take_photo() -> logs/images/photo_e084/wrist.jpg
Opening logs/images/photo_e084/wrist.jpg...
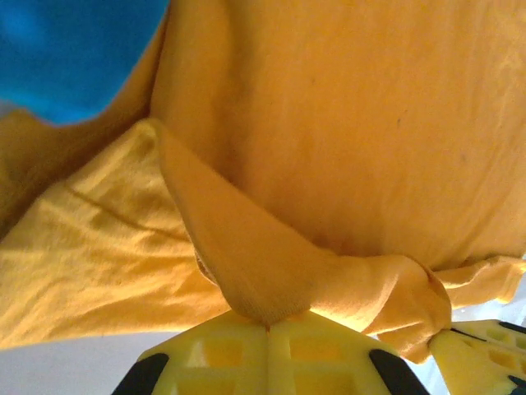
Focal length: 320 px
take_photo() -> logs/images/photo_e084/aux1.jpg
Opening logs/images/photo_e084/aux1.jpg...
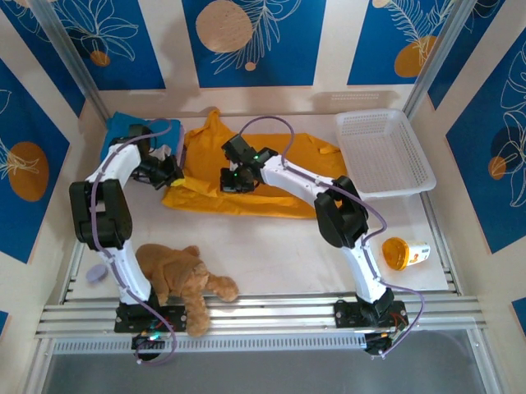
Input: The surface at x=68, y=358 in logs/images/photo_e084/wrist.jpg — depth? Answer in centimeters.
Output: ~15.1 centimetres.
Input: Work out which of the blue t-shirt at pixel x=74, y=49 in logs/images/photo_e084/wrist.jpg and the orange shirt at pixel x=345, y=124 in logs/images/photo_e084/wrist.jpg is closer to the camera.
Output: The blue t-shirt.
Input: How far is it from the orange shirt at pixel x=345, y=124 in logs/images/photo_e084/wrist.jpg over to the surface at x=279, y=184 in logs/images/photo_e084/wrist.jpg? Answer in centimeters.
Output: ~5.6 centimetres.
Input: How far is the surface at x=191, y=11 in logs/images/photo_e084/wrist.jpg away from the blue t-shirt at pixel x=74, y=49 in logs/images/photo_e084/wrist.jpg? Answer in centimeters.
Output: ~4.6 centimetres.
